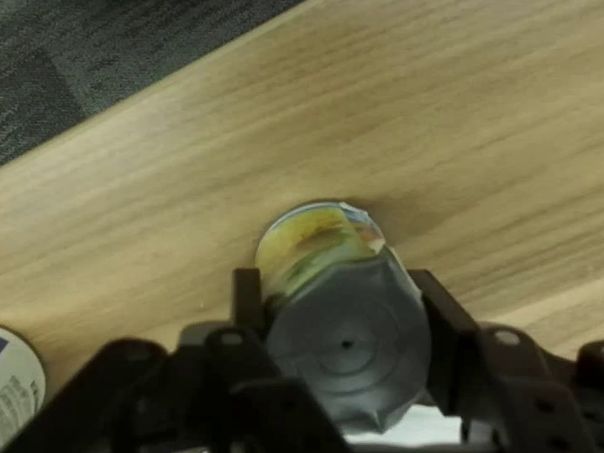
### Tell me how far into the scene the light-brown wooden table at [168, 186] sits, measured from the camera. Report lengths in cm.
20.2 cm

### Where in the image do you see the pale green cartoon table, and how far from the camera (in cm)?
not in the image

